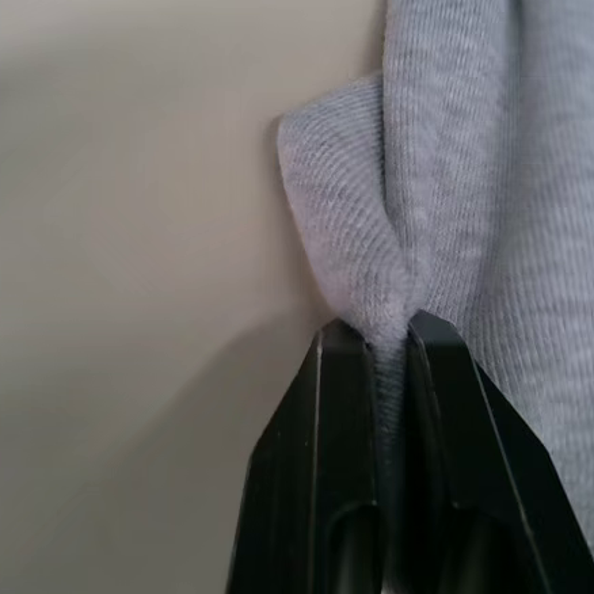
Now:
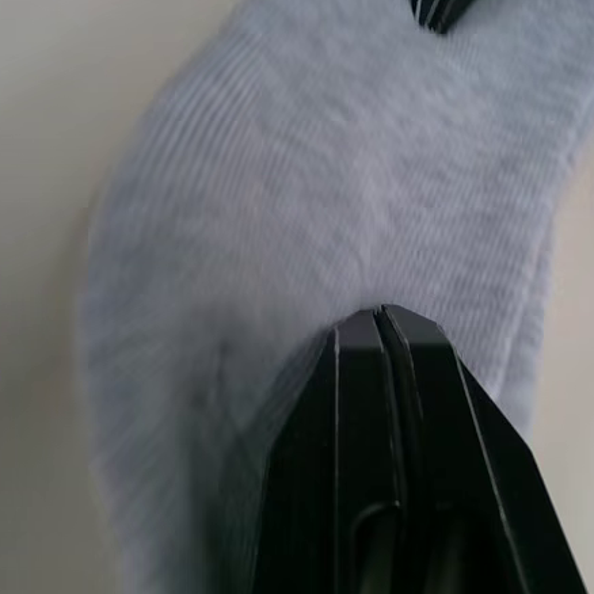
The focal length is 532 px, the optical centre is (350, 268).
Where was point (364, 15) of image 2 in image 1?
[460, 12]
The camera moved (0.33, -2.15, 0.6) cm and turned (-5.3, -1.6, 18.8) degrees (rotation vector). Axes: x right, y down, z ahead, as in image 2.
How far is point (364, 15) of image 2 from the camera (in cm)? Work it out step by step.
In image 1: (460, 12)
Lens distortion: small
Corrected for the turn = (460, 12) rotated by (5.3, 1.6, -18.8) degrees = (380, -78)
Disparity in y = -78 - 15 = -93 px
Pixels from centre = -78 - 268 = -346 px
Depth = (focal length * move down - pixels from centre * move ahead) / disparity = (532 * (-2.15) - (-346) * 0.6) / (-93) = (-1143.8 - (-207.6)) / (-93) = -936.2 / (-93) = 10.1 cm
